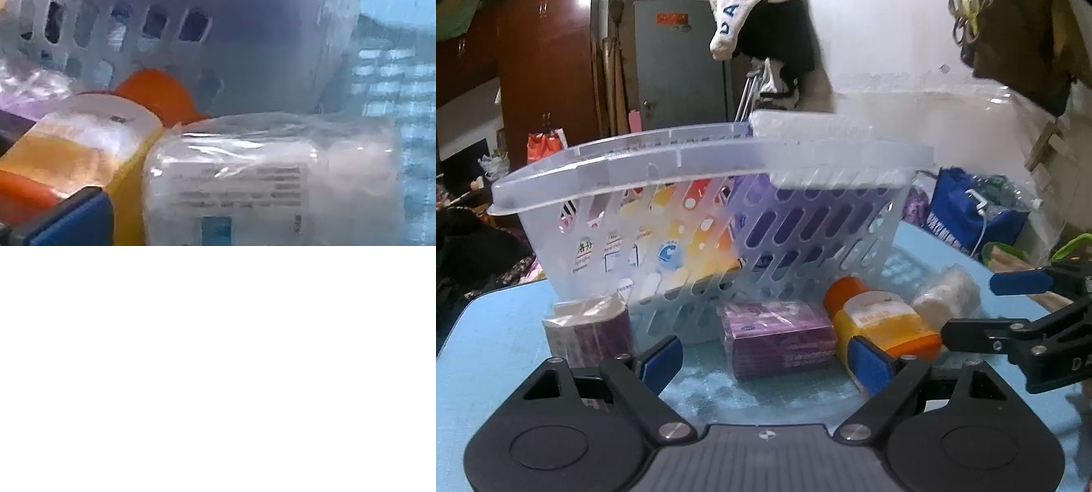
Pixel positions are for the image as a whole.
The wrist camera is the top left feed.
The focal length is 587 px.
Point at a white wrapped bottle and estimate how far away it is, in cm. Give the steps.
Pixel: (273, 204)
Edges: (142, 201), (403, 201)
Size in pixels = 403 - 142 = 261 px
Physical size ≈ 7.0 cm
Distance = focal length · physical size / size in pixels = 587 · 7.0 / 261 = 15.7 cm
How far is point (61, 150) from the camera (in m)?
0.168
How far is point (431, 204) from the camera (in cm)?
19.5
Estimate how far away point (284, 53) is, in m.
0.218
